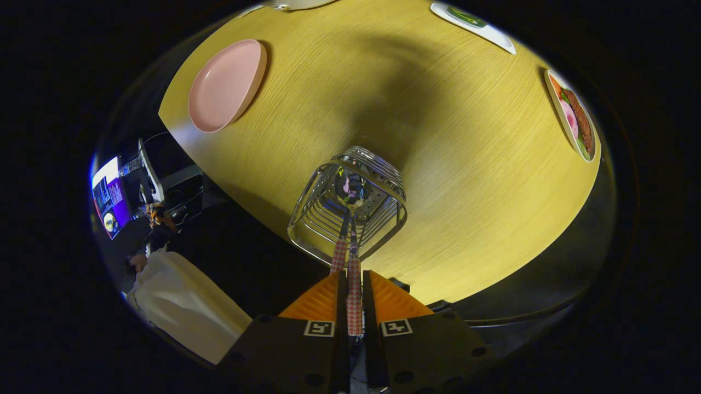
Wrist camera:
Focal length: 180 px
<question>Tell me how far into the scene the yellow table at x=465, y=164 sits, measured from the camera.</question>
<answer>18.0cm</answer>
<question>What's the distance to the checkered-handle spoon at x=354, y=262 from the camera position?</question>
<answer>14.0cm</answer>
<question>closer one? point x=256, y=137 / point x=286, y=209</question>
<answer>Point x=256, y=137</answer>
